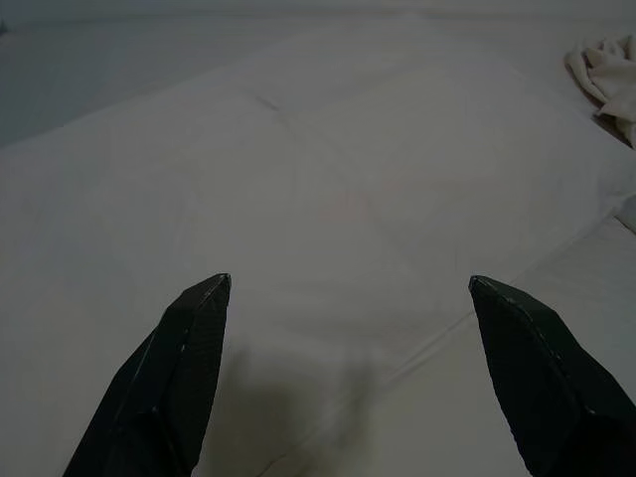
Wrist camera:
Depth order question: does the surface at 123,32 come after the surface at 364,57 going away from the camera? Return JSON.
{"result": true}

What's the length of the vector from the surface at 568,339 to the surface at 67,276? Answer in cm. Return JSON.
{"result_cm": 28.1}

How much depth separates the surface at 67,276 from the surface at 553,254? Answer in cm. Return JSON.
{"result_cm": 8.9}

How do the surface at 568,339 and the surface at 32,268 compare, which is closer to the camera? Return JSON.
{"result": "surface at 568,339"}

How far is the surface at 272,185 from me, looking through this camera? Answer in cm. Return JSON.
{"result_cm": 31.5}

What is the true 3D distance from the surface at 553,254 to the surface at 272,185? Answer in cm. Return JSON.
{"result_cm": 25.0}

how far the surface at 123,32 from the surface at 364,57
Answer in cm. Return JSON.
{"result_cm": 65.6}

